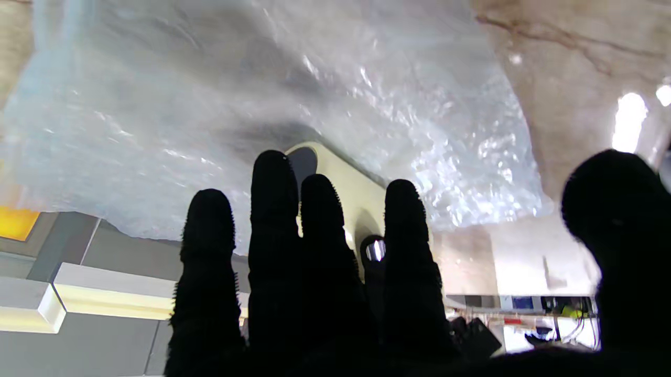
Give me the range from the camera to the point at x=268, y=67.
Estimated at 6.7 in.
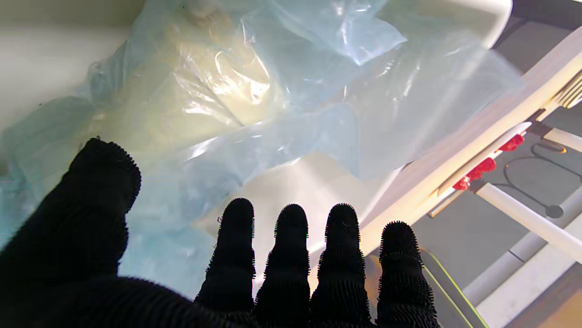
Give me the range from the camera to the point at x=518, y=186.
Estimated at 13.3 in.
